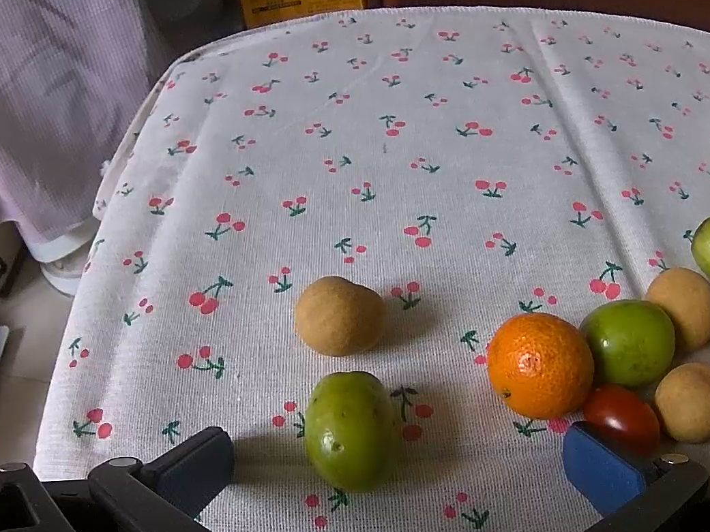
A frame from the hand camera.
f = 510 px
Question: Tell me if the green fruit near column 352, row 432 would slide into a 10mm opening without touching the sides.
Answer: No

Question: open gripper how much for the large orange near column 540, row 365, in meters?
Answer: Approximately 0.032m.

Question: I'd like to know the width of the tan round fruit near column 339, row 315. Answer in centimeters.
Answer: It measures about 3.0cm.

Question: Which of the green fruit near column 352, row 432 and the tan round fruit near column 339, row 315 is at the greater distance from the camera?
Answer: The farther one is the tan round fruit.

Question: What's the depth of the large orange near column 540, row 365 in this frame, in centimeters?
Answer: Its depth is about 13.9cm.

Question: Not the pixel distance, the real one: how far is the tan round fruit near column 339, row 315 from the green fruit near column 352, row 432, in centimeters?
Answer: Approximately 4.0cm.

